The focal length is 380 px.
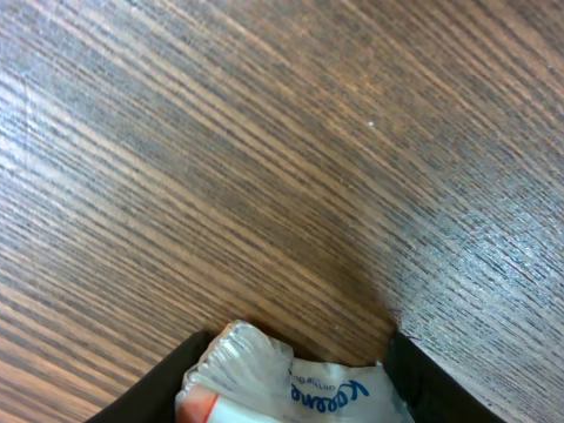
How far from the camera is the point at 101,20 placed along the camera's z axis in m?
0.072

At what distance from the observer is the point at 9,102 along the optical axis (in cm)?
7.8

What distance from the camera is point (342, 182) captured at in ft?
0.261

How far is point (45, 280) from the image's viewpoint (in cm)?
9.2

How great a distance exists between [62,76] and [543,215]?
10.3 centimetres

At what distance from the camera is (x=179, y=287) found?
0.297ft

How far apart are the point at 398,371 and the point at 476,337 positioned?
26 millimetres

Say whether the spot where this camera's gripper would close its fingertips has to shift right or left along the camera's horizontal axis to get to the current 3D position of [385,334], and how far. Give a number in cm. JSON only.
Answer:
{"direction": "right", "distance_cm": 2.2}

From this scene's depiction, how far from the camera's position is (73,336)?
0.097 m

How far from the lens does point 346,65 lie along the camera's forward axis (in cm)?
7.2

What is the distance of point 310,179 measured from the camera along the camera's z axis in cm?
8.0

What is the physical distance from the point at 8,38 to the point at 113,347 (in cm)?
7.2

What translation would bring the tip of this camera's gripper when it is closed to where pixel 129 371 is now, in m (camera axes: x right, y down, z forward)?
(-0.043, 0.007, 0.006)

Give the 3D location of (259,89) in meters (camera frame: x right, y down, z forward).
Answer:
(-0.004, -0.024, 0.074)

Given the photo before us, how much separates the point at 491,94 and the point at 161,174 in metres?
0.068

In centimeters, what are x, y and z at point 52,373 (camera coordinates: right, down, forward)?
(-6.0, 4.2, 10.2)

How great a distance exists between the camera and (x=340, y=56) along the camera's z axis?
71 mm

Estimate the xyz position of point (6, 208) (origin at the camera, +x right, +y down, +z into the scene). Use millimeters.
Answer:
(-61, -1, 86)

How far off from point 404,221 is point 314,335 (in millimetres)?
36

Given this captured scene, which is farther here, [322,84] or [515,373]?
[515,373]

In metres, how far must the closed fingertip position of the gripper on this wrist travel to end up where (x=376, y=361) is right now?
0.020

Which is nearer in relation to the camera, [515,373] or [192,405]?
[192,405]

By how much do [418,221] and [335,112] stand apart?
1.18 inches
